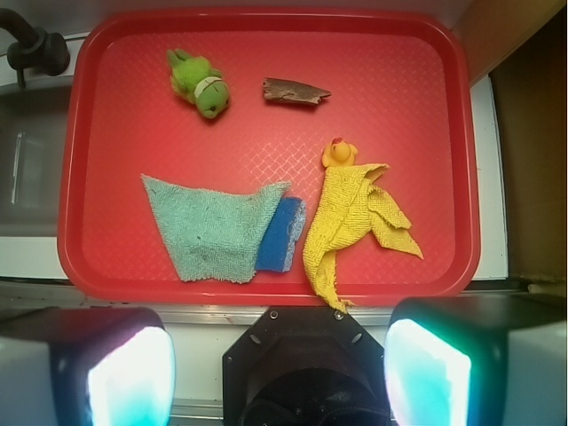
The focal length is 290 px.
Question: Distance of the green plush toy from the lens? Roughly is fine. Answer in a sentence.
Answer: It's roughly 11 in from the lens.

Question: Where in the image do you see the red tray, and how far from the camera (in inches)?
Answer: <398, 106>, 12 in

